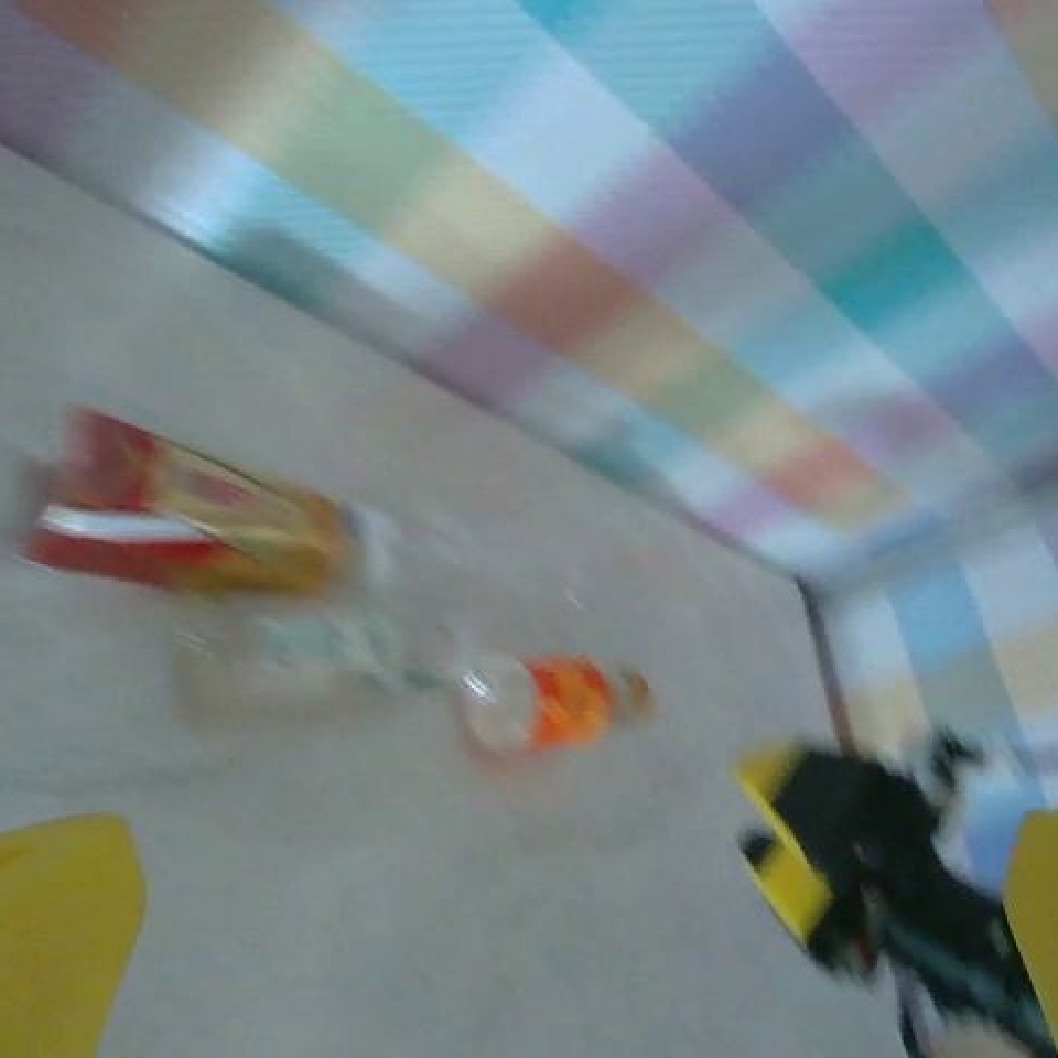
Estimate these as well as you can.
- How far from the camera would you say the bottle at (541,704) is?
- That's 51.8 centimeters.
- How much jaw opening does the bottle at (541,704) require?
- That'd be about 5.5 centimeters.
